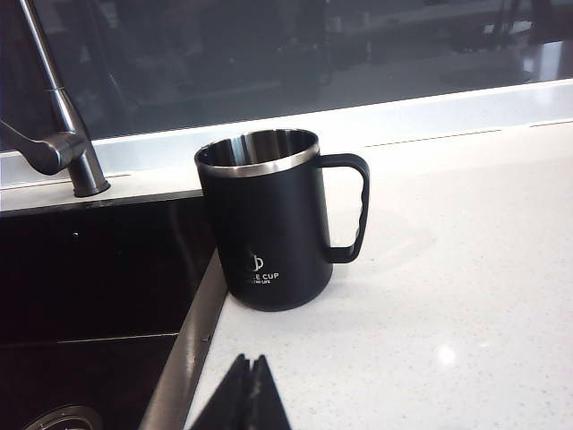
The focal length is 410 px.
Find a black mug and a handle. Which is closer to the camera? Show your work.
Black mug: pixel (261, 176), depth ≈ 23.7 cm
Handle: pixel (345, 254), depth ≈ 29.2 cm
Comparison: 23.7 < 29.2
Answer: black mug
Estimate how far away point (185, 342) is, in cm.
26.5
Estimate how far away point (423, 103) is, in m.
0.575
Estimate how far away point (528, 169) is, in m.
0.450
